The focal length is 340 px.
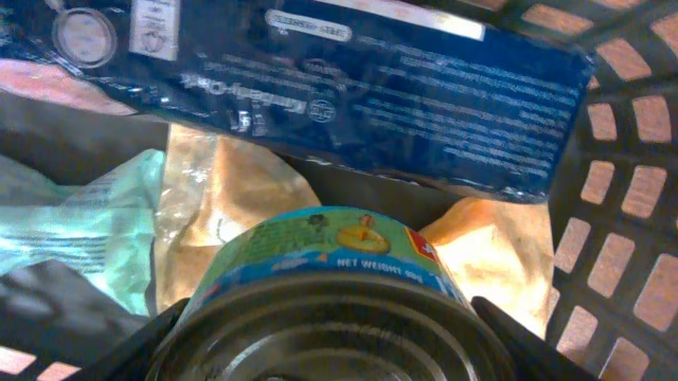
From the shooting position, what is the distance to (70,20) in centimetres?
10.9

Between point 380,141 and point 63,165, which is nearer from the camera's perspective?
point 380,141

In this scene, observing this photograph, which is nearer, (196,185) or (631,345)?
(631,345)

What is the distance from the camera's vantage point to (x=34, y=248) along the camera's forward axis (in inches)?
6.12

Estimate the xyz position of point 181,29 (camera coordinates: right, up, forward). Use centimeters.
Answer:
(-4.9, 5.1, 10.9)

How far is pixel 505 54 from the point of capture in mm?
107

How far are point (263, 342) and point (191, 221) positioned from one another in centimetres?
12.5

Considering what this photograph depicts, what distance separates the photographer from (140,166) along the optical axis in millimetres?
177

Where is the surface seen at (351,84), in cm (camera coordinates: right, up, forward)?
(0.5, 3.4, 11.1)

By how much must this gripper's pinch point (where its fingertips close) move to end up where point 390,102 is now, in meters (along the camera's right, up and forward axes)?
(0.018, 0.063, 0.016)

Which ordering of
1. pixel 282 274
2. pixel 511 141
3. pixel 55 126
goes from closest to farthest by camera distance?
pixel 282 274, pixel 511 141, pixel 55 126

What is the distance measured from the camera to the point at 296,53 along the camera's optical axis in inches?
4.30

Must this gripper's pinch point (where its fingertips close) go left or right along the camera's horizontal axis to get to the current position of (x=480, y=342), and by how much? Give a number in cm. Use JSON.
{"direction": "right", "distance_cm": 2.9}

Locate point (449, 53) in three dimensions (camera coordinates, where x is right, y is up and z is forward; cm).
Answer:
(3.5, 4.2, 10.7)

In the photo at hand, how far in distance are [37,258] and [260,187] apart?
0.358 ft

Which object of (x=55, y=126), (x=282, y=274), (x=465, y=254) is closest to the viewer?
(x=282, y=274)

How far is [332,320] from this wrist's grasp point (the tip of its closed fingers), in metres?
0.03

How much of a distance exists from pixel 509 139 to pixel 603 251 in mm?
81

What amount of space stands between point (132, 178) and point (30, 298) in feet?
0.40

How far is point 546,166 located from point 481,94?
33mm

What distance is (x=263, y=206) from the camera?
165 mm

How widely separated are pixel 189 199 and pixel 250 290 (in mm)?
128

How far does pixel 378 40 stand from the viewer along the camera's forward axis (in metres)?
0.11

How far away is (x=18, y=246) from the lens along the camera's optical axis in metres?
0.15

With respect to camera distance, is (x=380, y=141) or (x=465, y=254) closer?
(x=380, y=141)

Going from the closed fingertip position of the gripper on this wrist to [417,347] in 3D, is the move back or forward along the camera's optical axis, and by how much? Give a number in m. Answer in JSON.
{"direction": "back", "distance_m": 0.030}

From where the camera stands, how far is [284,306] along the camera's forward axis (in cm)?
6.1
